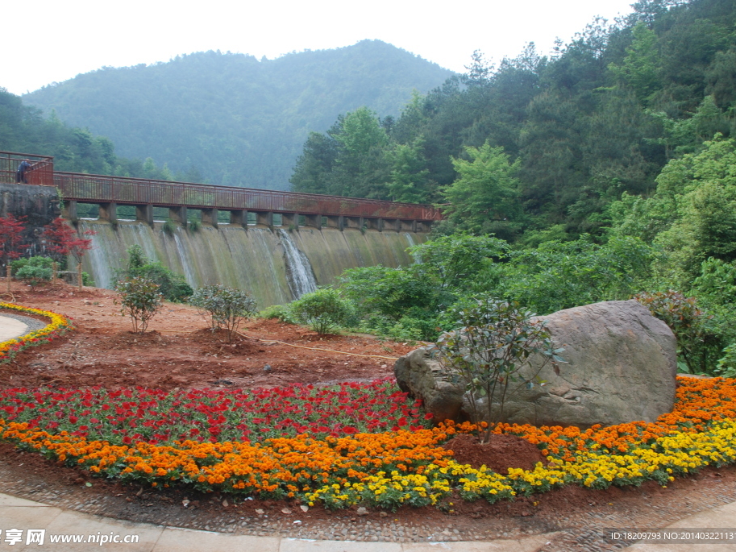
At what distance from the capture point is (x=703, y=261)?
12.2 m

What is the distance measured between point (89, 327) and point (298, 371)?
4244 mm

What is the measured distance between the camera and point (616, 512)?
349 cm

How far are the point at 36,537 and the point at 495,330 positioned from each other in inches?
117

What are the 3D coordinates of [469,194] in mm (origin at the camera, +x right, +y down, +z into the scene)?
(5175, -4143, 28870)

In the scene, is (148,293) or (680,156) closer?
(148,293)

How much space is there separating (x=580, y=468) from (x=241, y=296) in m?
6.17

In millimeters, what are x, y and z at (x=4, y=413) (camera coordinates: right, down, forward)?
(-2823, 1071, 4494)

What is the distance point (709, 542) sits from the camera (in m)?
3.12

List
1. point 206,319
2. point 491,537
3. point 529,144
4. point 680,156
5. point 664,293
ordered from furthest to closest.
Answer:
point 529,144
point 680,156
point 206,319
point 664,293
point 491,537

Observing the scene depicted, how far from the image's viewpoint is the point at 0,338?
772cm

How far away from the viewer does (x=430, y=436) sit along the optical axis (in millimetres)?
4396

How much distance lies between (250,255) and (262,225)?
2.06 meters

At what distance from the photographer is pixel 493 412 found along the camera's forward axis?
4.62 m

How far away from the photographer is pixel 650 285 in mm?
13006

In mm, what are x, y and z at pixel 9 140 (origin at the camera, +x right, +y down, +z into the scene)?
(-20886, -7891, 33690)

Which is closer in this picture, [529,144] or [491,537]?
[491,537]

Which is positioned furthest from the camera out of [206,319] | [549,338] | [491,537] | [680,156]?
[680,156]

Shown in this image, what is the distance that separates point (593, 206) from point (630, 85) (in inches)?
359

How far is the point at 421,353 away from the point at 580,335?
1.43 m

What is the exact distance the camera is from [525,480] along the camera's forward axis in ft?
11.9

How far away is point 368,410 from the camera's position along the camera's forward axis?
5263mm
